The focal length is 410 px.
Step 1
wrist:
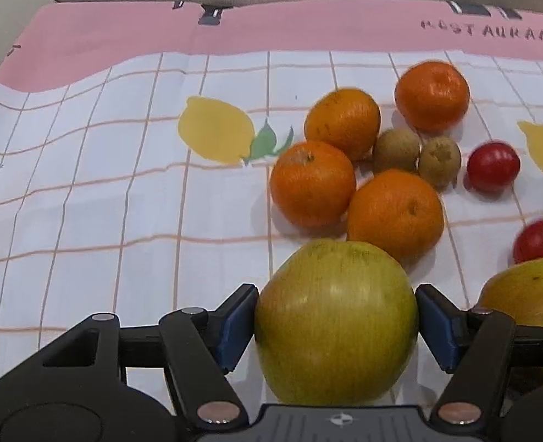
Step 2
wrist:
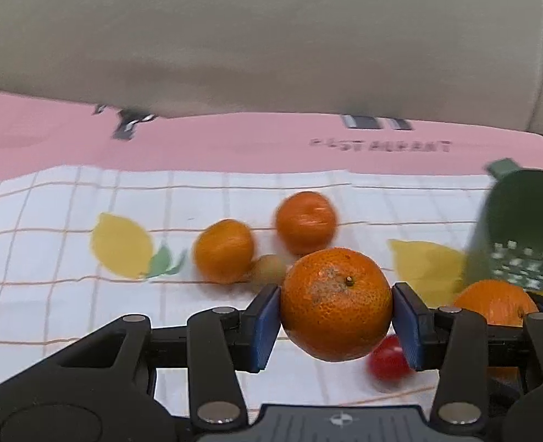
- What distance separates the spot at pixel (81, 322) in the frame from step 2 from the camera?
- 250 mm
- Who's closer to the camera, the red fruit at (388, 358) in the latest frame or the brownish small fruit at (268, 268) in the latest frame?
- the red fruit
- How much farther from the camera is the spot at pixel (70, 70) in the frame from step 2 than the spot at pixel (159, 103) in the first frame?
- 144 mm
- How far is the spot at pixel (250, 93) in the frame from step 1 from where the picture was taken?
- 282 mm
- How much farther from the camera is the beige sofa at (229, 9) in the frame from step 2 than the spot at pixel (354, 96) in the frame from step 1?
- 196 mm
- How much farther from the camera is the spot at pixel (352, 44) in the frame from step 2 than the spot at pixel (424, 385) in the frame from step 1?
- 280 mm
